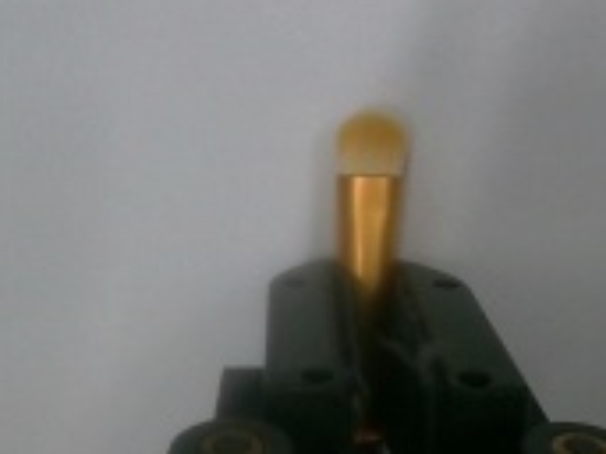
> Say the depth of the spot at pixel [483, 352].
approx. 75 millimetres
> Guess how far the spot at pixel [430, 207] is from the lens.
approx. 106 millimetres
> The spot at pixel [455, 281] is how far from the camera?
approx. 97 millimetres
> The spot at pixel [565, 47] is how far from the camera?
approx. 106 millimetres
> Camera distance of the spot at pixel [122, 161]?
approx. 106 millimetres
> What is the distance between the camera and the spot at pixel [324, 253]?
approx. 101 millimetres
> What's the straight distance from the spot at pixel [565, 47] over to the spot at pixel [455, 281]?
approx. 36 millimetres
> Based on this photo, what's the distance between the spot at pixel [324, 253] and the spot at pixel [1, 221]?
approx. 45 millimetres
